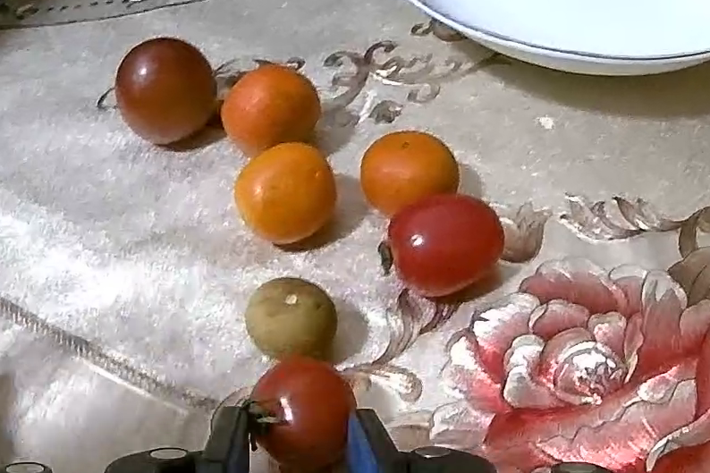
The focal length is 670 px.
If a divider is placed between the dark plum and the red tomato at x=444, y=245, on which side of it in the image does the red tomato at x=444, y=245 end up, left or right?
Right.
If the image is cropped to the columns between its left edge and the small brown fruit at x=291, y=319's center, is the dark plum's center inside the crop?
Yes.
Suppose the small brown fruit at x=291, y=319 slid a tiny bit right within the picture. Would its on-screen distance from the red tomato at x=444, y=245 grow?
No.
